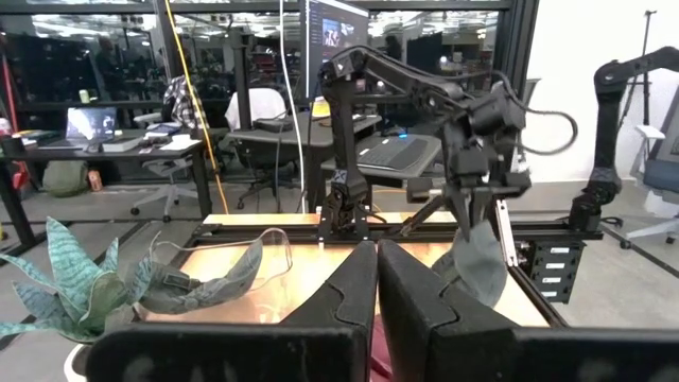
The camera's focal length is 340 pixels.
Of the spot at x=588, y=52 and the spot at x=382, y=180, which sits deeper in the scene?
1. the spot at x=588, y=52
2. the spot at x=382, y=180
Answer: 1
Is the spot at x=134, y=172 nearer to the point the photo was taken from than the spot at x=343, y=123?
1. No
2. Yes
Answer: 1
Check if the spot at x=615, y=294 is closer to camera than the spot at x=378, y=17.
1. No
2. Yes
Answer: 2
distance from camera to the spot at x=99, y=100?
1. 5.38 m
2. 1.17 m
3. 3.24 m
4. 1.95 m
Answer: 3
